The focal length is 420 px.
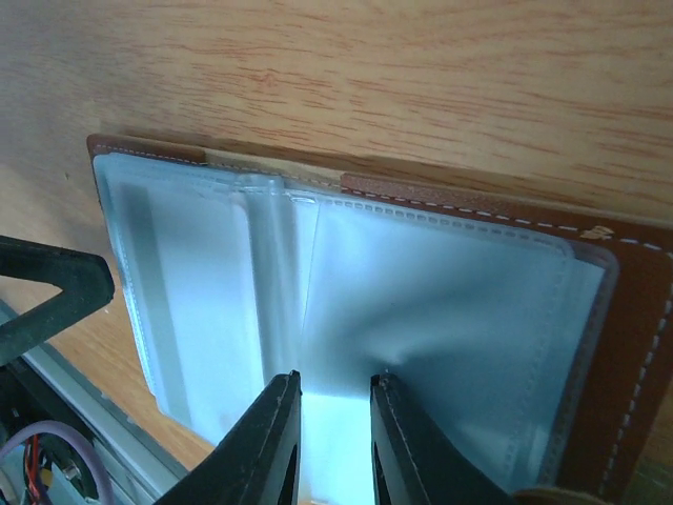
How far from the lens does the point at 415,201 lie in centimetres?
7.5

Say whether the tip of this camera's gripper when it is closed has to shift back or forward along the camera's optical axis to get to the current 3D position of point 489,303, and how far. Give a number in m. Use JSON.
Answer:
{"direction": "back", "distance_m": 0.026}

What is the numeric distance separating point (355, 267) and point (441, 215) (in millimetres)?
20

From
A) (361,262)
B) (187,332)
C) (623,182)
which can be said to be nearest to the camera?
(623,182)

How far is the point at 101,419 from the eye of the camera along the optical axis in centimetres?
25.3

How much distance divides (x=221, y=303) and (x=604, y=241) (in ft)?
0.282

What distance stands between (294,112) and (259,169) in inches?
0.68

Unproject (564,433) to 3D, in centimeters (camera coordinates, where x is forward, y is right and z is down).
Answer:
(6.9, 3.9, 3.1)

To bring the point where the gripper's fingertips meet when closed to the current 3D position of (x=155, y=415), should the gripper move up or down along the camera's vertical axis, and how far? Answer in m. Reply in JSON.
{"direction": "down", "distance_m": 0.044}

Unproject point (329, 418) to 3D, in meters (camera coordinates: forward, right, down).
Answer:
(0.102, -0.001, 0.042)

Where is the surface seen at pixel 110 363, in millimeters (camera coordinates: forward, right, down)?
(205, -111, 57)

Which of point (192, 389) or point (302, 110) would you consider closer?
point (302, 110)

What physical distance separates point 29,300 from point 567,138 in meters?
0.299

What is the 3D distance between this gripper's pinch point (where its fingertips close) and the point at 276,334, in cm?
2.1

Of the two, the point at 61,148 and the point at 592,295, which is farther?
the point at 61,148

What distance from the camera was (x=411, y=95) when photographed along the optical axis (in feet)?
0.238

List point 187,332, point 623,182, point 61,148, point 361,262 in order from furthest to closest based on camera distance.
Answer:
point 61,148 → point 187,332 → point 361,262 → point 623,182

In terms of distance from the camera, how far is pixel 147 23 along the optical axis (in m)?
0.108

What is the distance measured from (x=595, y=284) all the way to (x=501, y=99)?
0.104 ft

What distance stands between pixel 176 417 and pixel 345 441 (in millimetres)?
75

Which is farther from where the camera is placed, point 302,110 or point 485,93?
point 302,110

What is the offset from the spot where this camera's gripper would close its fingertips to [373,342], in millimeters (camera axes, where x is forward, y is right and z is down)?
(-10, 8, -15)

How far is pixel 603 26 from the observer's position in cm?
5.4

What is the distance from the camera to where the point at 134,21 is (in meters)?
0.110

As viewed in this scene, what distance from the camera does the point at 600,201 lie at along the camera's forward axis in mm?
61

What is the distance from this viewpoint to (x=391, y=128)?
3.02 inches

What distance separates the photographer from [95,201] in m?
0.158
